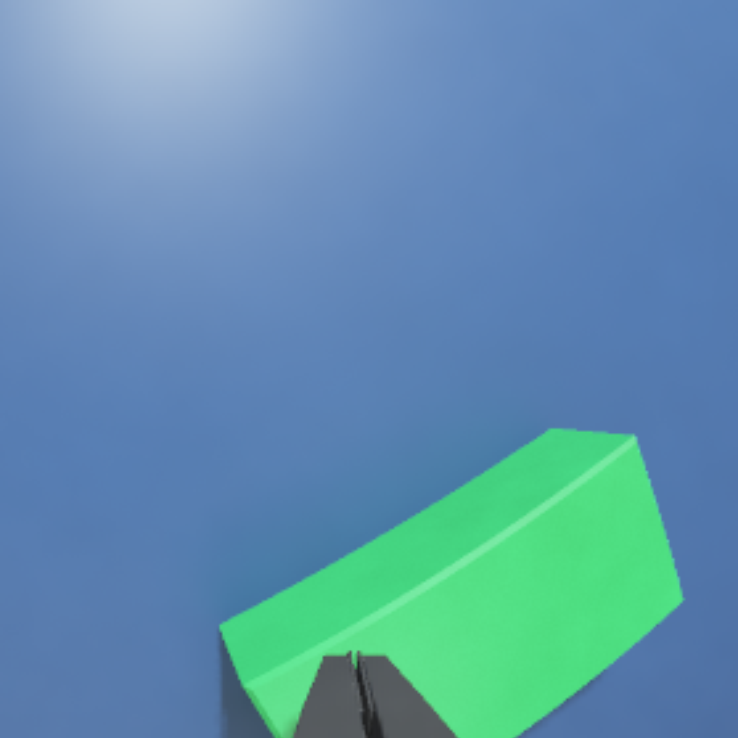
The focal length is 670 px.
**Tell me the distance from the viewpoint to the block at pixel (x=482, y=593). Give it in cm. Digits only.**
14.2

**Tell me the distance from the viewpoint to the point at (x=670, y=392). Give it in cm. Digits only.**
21.4

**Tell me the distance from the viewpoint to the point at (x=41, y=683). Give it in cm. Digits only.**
14.4

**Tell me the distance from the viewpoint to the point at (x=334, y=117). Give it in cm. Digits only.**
17.5

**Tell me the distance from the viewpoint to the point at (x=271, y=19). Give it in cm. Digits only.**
16.9

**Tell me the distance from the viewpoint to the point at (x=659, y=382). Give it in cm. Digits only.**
21.3

